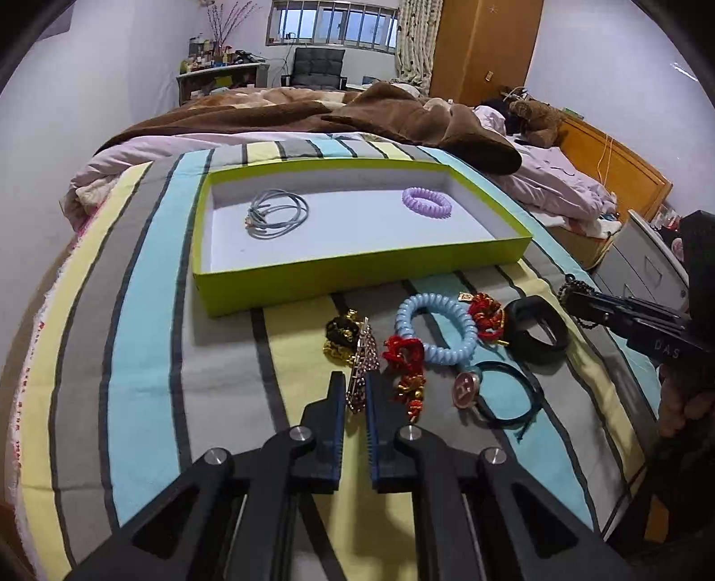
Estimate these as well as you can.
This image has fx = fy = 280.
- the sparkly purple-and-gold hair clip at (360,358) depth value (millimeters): 129
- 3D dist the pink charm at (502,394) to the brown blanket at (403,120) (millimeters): 728
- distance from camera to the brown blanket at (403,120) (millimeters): 643
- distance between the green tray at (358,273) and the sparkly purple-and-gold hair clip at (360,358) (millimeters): 60
